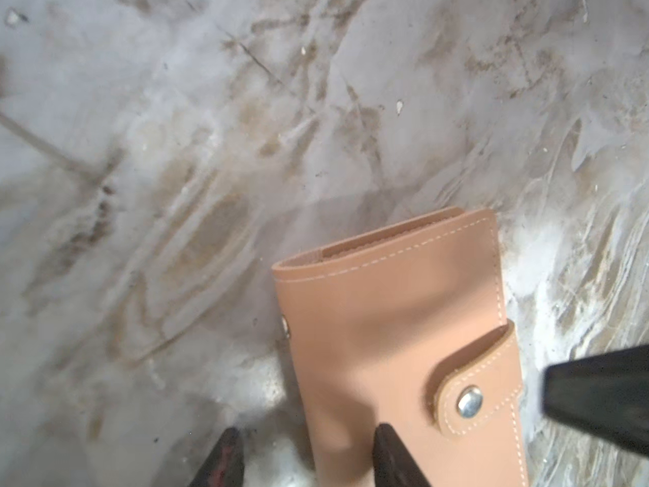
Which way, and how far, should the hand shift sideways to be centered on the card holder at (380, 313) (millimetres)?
Right: 19 millimetres.
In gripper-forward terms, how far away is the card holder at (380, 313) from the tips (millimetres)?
Approximately 9 millimetres.
